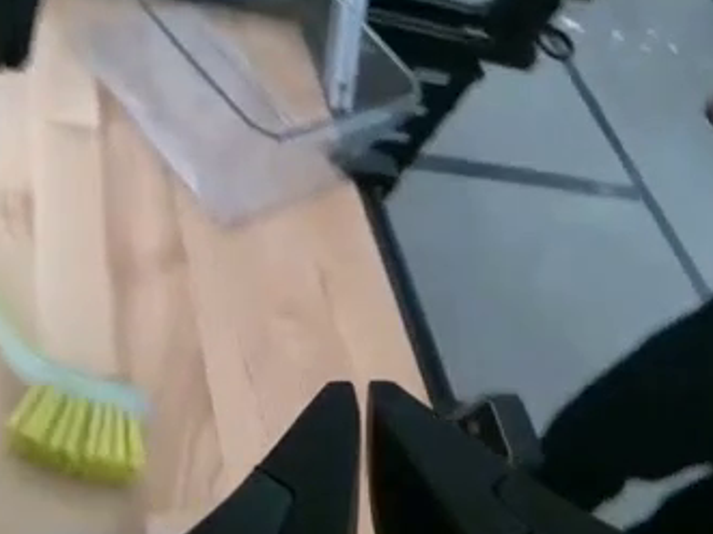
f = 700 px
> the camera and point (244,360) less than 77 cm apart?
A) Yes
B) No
A
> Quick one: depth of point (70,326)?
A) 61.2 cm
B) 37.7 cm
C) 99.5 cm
B
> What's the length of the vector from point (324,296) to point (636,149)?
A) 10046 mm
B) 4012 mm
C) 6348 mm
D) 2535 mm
D
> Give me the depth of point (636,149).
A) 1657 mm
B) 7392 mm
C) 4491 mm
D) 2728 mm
D
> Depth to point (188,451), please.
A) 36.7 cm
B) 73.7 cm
A
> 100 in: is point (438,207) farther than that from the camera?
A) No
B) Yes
A
